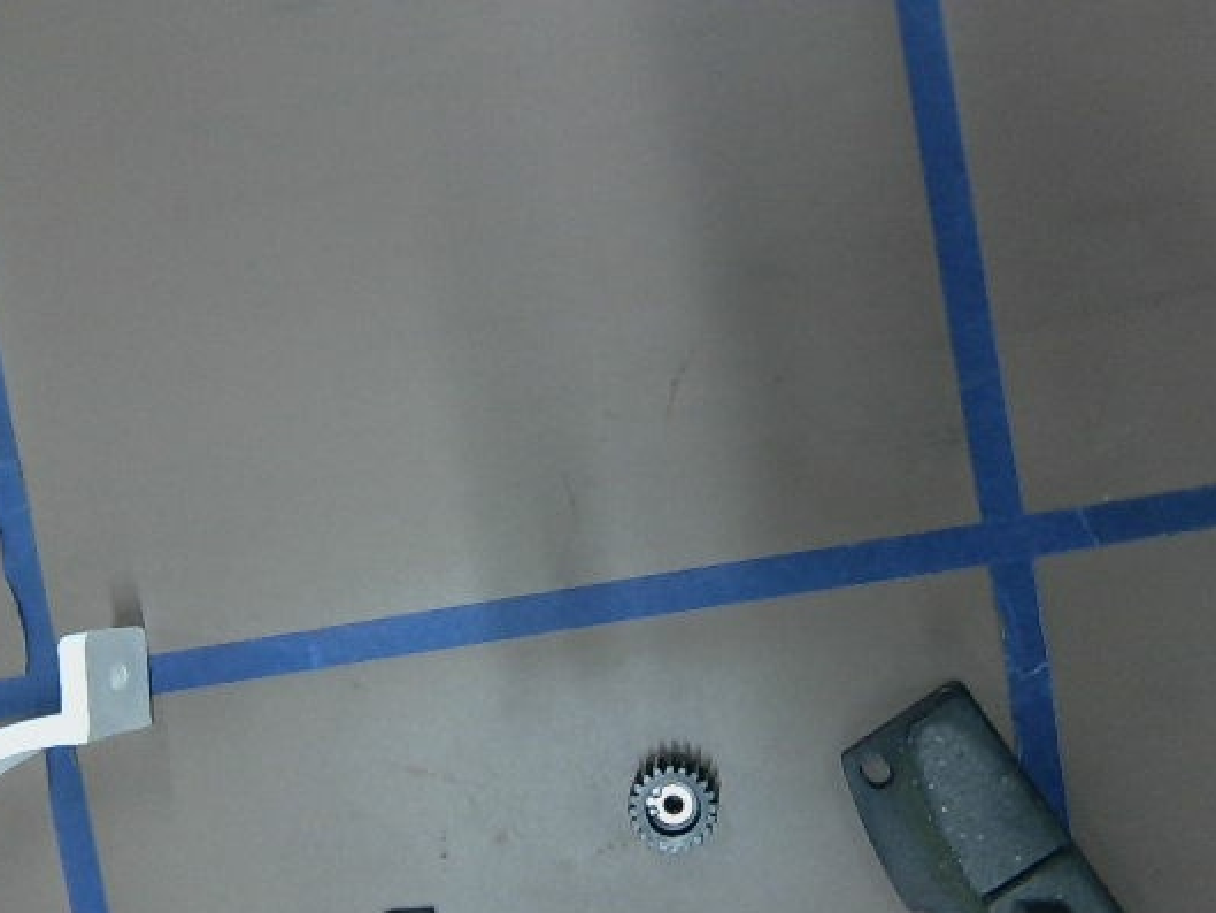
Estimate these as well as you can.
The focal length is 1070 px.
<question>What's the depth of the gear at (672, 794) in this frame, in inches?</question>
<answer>roughly 10.1 inches</answer>
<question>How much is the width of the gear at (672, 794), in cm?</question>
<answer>roughly 2.1 centimetres</answer>
